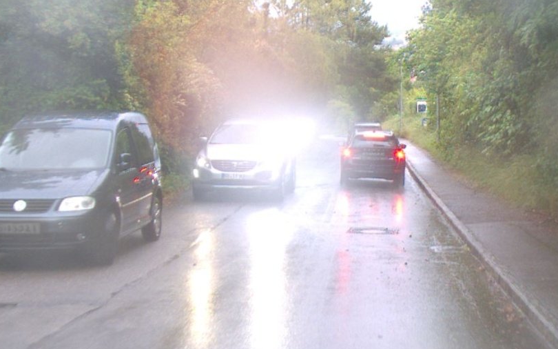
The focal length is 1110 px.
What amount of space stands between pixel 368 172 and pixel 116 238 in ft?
52.2

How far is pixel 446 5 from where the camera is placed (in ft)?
54.6

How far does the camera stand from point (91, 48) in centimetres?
1708

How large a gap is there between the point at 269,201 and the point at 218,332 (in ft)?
48.9

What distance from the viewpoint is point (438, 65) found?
33396mm

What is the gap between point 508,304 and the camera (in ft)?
33.5

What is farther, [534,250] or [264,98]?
[264,98]

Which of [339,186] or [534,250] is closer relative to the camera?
[534,250]

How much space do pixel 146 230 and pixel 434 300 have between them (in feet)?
21.8

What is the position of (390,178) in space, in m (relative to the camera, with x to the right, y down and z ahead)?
(2.91, 0.10, 29.03)

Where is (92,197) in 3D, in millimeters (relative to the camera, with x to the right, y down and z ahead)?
(-2163, 258, 13373)

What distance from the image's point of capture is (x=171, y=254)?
14207 mm

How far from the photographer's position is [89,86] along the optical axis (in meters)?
18.2

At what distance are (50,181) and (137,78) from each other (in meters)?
7.22

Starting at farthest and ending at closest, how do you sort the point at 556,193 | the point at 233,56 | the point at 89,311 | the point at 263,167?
1. the point at 233,56
2. the point at 263,167
3. the point at 556,193
4. the point at 89,311

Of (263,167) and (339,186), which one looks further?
(339,186)

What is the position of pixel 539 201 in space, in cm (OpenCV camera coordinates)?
(469, 48, 1972)

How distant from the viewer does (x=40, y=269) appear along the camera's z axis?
508 inches

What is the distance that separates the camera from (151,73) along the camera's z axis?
22.1 m

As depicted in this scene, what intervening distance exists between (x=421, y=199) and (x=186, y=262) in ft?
43.6

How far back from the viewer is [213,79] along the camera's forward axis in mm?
25905

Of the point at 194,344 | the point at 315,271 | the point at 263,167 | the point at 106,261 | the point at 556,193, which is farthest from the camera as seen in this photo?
the point at 263,167

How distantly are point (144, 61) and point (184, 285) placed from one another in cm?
1058
